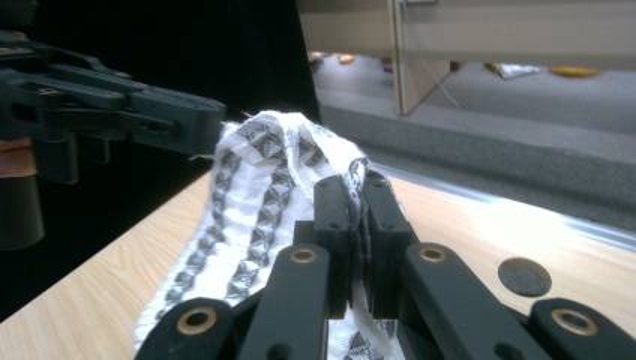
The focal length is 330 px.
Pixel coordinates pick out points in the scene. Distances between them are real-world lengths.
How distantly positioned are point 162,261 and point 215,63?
101.4 centimetres

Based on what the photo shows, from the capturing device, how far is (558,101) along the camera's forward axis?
5.218 feet

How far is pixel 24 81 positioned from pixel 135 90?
4.1cm

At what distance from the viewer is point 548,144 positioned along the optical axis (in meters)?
1.378

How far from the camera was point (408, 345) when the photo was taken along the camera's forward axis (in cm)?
7.1

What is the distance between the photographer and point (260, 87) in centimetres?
149.7

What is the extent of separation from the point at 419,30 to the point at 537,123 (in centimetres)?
69.6

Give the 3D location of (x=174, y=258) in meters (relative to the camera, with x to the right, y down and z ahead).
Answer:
(-0.213, 0.118, 0.485)

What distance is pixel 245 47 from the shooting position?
54.06 inches

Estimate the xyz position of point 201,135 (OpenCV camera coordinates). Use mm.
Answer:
(-55, -21, 155)

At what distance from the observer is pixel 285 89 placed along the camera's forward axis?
1.481 m

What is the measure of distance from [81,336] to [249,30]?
1.238 meters

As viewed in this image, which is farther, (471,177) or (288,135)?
(471,177)

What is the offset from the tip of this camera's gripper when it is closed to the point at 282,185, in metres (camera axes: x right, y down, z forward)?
(-0.026, -0.004, 0.054)

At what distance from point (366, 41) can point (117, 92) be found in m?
1.685

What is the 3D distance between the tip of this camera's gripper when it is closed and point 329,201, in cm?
2.4

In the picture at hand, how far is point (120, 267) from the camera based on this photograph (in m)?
0.496

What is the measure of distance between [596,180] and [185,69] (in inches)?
61.86

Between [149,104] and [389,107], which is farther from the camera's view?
[389,107]

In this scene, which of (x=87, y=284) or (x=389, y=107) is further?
(x=389, y=107)

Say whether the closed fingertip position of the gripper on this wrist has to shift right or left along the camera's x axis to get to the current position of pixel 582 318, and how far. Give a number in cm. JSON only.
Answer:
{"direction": "right", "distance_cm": 3.5}

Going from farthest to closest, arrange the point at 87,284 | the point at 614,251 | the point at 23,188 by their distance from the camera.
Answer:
the point at 87,284 > the point at 614,251 > the point at 23,188

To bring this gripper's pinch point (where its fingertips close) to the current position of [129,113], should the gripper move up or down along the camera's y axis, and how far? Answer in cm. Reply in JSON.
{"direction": "up", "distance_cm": 3.7}

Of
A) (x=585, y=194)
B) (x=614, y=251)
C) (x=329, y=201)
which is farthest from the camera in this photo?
(x=585, y=194)

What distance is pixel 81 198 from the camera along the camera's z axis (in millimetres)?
973

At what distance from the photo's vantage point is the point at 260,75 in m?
1.466

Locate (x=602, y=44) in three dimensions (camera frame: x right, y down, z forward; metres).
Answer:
(0.989, -0.471, 1.126)
